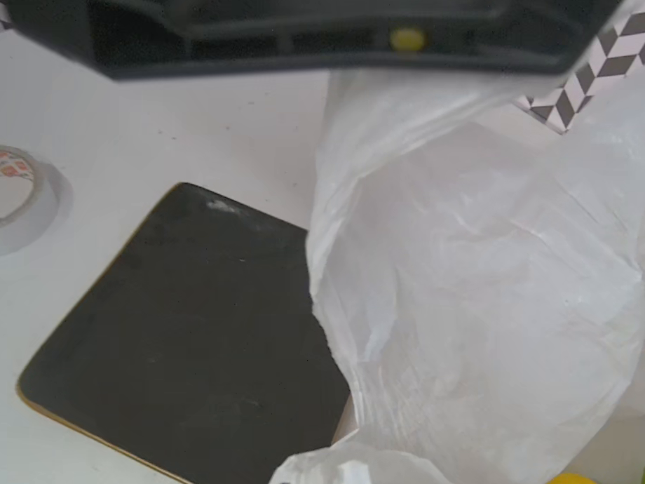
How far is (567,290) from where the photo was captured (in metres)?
0.191

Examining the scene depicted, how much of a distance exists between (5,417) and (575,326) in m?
0.338

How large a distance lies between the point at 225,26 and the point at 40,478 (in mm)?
304

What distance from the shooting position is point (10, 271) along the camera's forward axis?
36.4 centimetres

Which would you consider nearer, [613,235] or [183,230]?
[613,235]

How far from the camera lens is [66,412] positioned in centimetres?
29.1

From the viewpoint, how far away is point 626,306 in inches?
7.57

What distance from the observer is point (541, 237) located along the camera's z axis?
0.185 metres

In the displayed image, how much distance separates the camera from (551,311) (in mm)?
193

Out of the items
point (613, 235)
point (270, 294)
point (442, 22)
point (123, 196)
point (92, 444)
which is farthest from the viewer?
point (123, 196)

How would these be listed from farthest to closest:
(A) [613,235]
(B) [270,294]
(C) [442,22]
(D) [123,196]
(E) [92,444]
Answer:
1. (D) [123,196]
2. (B) [270,294]
3. (E) [92,444]
4. (A) [613,235]
5. (C) [442,22]

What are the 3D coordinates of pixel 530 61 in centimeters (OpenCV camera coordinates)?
(3.1, -2.4, 7.3)

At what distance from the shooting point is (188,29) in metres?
0.077

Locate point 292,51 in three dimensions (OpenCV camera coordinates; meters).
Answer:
(-0.005, -0.027, 0.080)

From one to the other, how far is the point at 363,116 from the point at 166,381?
26.5 cm

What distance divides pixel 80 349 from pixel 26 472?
0.079 m

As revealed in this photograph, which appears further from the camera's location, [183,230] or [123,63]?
[183,230]

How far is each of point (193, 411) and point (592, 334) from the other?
0.765 ft

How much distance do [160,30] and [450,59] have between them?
0.046 m

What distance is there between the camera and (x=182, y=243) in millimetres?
384

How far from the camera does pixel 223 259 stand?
377 millimetres

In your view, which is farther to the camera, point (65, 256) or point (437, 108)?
point (65, 256)

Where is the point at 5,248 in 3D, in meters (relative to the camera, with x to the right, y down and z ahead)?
(-0.246, 0.008, 0.372)
